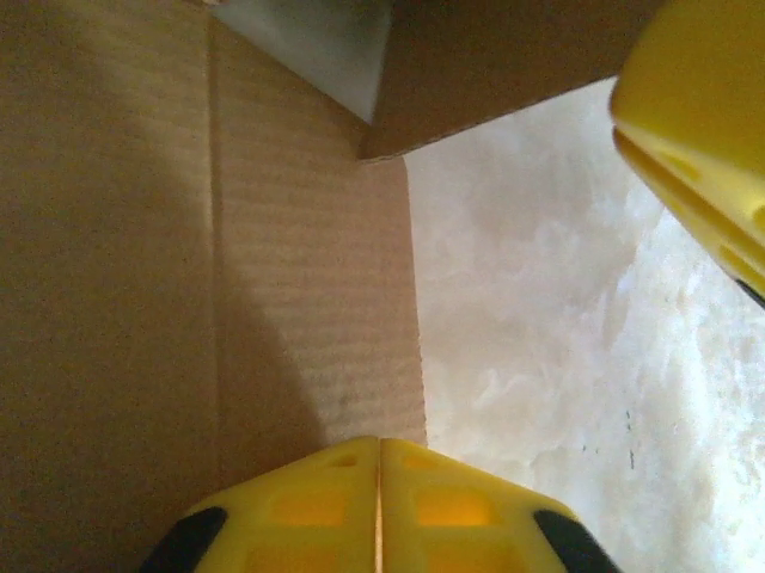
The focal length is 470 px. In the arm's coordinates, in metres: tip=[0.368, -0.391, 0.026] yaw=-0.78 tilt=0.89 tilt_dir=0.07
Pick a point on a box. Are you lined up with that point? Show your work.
Box: pixel (208, 313)
Where the gripper would land if it went straight down: (358, 456)
Offset right in the picture ≈ -0.033 m
Offset up in the picture ≈ 0.028 m
Picture right, in the arm's axes = (cos(yaw), sin(yaw)) = (cos(-0.78), sin(-0.78)) = (0.711, -0.703)
Picture up, in the arm's axes = (-sin(yaw), cos(yaw)) = (0.703, 0.711)
Move = offset right · picture right + offset up · picture up = -0.033 · (0.711, -0.703) + 0.028 · (0.703, 0.711) = (-0.004, 0.043) m
Target = tip + move = (0.368, -0.391) + (-0.004, 0.043) = (0.364, -0.348) m
Distance to move = √((-0.004)² + 0.043²) = 0.043 m
Lined up (within 0.02 m)? 0.043 ≥ 0.02, so no
